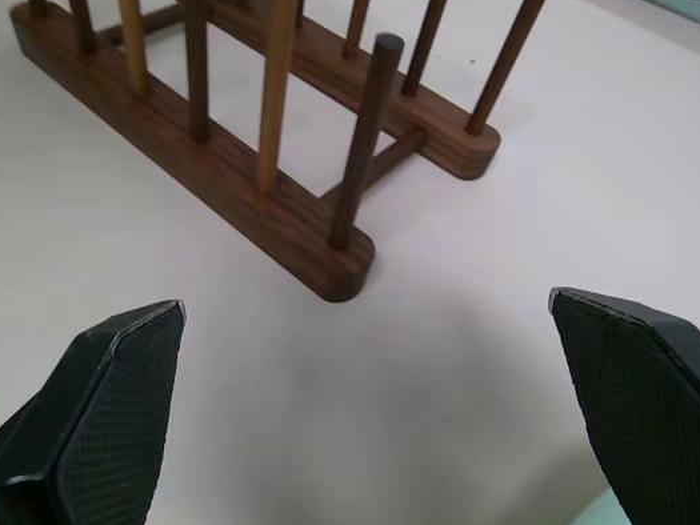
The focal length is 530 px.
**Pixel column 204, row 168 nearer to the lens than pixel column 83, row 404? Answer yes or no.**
No

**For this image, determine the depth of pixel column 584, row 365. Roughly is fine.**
9 centimetres

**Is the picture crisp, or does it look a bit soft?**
It looks a bit soft, with fine detail slightly blurred.

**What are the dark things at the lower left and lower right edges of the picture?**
The gripper's fingers

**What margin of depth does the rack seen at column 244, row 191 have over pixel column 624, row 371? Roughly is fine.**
11 centimetres

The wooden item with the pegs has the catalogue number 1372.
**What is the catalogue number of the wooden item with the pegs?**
Its catalogue number is 1372.

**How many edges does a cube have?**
A cube has 12 edges.

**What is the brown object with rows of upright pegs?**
A wooden dish rack

